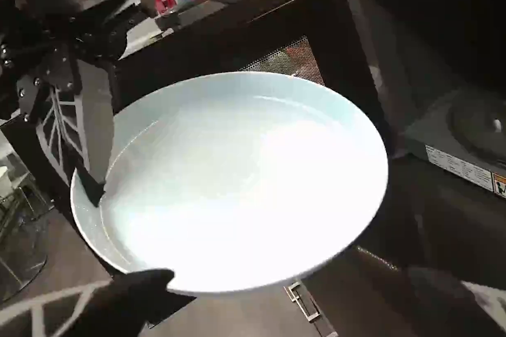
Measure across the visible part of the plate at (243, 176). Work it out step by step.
Actual span ~ 18.2 cm
Edges: (71, 202), (387, 162)
Span in pixels = sqrt((387 - 71)**2 + (202 - 162)**2) = 319 px
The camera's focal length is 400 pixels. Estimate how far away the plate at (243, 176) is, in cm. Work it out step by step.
Distance from the camera = focal length * actual span / span in pixels = 400 * 18.2 / 319 = 22.8 cm
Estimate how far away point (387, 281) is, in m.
0.424
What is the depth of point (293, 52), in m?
0.495
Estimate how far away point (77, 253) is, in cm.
279.8
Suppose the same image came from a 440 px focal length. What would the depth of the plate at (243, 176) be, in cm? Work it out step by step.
Distance from the camera = focal length * actual span / span in pixels = 440 * 18.2 / 319 = 25.1 cm
